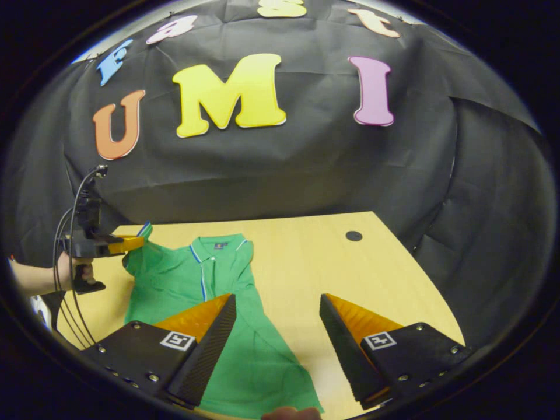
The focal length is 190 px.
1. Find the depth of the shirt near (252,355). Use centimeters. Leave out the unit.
22.5
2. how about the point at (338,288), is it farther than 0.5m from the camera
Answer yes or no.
no
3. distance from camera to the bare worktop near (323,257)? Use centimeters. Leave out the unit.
46.9
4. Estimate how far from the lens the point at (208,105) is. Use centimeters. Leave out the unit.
45.8
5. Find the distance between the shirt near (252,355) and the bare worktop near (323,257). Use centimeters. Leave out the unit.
32.5
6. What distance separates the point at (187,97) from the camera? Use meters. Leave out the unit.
0.437
